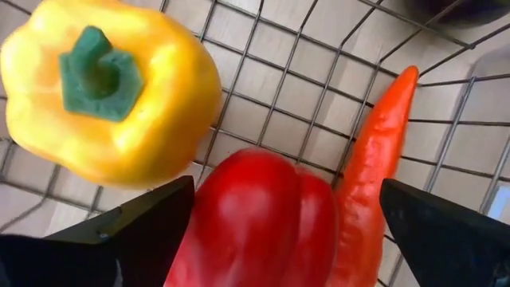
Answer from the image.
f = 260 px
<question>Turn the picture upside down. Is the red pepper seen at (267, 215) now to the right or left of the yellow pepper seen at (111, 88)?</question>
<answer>left</answer>
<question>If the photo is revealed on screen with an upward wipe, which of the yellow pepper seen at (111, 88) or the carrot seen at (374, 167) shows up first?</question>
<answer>the carrot</answer>
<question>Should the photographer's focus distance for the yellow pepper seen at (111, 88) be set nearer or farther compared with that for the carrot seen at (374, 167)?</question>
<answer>nearer</answer>
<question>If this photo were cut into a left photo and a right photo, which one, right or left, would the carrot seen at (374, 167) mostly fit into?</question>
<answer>right</answer>
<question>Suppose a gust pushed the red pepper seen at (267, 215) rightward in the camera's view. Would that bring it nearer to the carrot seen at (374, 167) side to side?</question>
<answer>yes</answer>
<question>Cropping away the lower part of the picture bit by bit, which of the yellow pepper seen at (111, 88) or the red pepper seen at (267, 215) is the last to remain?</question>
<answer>the yellow pepper</answer>
